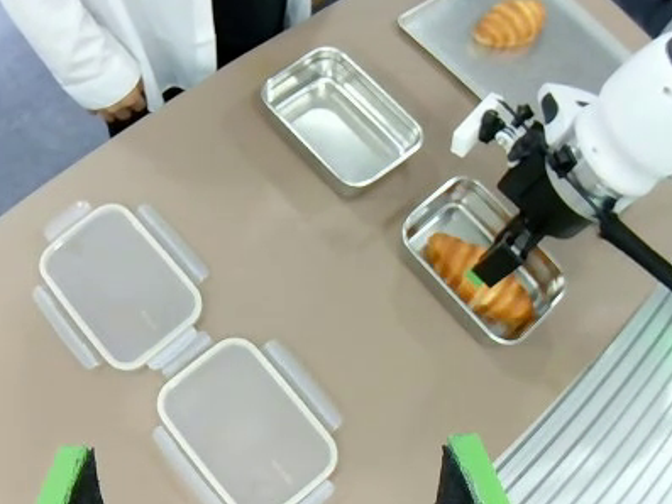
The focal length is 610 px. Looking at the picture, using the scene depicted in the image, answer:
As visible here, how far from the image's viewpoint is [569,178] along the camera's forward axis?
1.631ft

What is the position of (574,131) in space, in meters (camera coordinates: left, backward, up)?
(-0.201, -0.484, 0.102)

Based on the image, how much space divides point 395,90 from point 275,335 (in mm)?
373

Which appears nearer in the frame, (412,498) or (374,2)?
(412,498)

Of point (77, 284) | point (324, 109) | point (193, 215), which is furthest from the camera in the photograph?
point (324, 109)

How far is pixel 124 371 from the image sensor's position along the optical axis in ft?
2.090

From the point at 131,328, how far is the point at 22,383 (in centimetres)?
14.2

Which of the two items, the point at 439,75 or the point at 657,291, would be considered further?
the point at 657,291

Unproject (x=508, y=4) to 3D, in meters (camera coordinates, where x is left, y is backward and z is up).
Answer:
(-0.264, -0.848, 0.370)

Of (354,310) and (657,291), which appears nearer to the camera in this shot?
(354,310)

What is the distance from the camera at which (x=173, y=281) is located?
67.6 centimetres

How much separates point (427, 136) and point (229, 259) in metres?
0.307

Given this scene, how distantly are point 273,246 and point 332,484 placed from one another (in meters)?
0.279

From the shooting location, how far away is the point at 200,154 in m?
0.742

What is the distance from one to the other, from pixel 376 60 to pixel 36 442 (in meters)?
0.656

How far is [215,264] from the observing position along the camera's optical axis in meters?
0.694

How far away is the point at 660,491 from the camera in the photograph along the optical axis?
2.628ft

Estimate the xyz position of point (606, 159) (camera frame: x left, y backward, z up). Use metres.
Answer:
(-0.218, -0.459, 0.075)

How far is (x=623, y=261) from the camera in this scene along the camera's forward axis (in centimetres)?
76.6

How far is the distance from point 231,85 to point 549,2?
1.803ft

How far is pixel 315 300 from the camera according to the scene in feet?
2.276

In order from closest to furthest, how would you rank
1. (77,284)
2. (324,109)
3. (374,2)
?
1. (77,284)
2. (324,109)
3. (374,2)

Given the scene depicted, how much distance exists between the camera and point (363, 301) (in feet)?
2.299
